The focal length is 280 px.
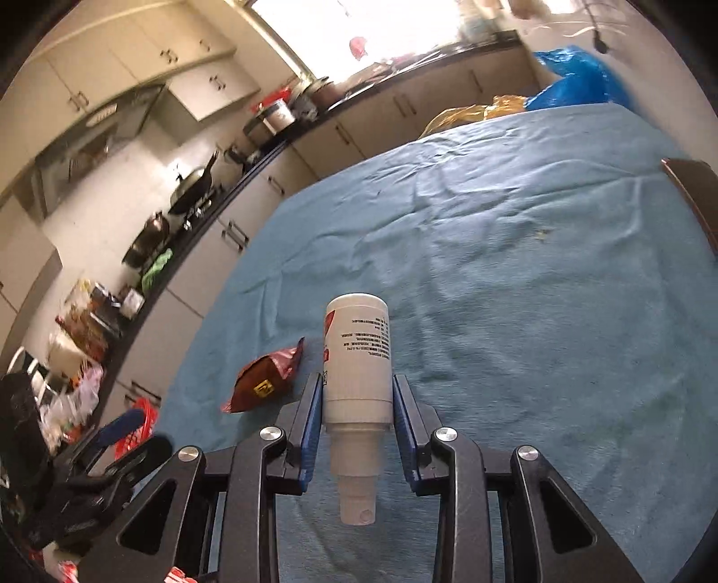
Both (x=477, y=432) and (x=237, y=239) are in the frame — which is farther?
(x=237, y=239)

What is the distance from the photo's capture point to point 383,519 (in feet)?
0.36

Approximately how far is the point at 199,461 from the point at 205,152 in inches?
82.70

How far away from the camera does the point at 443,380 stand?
0.474 ft

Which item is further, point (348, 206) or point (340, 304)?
point (348, 206)

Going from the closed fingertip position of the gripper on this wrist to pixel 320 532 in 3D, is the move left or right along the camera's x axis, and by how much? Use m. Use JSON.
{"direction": "left", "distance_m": 0.021}

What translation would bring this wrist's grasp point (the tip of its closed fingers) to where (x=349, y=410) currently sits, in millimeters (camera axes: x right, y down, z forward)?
(-3, 1, -30)

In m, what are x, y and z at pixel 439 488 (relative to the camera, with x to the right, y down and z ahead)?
(0.025, 0.052, 0.064)

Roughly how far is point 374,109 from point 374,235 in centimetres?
131.0

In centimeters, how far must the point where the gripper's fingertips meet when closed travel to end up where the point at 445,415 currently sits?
5.0

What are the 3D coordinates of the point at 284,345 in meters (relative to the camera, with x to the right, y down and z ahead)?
(-0.063, 0.032, 0.243)

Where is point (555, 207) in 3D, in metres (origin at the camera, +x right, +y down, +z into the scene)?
(0.159, -0.081, 0.164)

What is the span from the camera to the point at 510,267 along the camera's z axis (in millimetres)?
161

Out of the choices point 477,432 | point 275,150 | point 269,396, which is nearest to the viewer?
point 477,432

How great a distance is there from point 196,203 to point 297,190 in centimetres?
58.2

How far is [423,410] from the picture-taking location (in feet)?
0.30

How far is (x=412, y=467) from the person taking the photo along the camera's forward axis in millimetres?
69

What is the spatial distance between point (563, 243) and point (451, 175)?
6.51 inches

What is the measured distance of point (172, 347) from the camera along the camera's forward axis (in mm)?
846

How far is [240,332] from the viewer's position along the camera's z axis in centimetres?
30.5

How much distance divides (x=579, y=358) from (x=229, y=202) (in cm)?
131.8

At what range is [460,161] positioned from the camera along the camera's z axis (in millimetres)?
277

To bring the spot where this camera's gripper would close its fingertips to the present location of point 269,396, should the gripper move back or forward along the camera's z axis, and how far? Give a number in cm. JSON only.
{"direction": "forward", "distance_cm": 6.5}

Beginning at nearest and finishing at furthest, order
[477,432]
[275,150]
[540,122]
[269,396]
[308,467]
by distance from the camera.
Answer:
1. [308,467]
2. [477,432]
3. [269,396]
4. [540,122]
5. [275,150]

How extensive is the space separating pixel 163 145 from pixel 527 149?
196.4 cm

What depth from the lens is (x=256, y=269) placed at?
1.304 ft

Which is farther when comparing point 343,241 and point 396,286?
point 343,241
